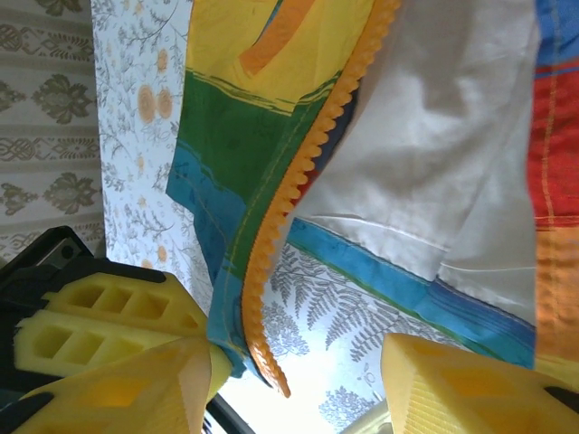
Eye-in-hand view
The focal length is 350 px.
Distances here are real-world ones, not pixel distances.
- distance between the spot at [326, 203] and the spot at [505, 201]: 4in
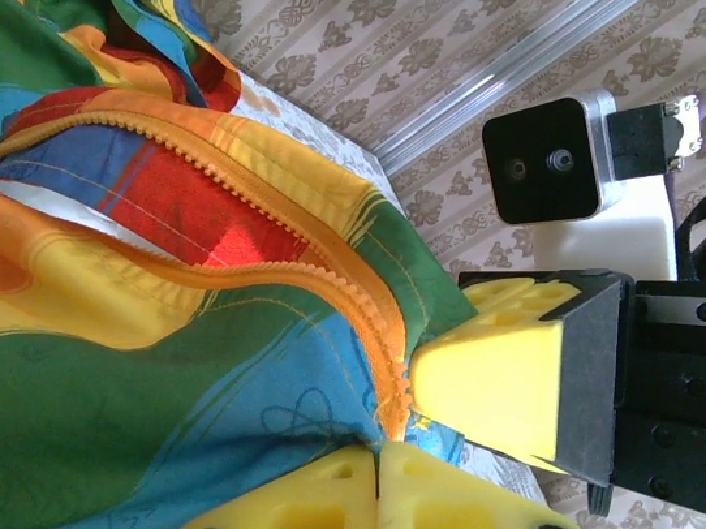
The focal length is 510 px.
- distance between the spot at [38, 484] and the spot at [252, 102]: 21in
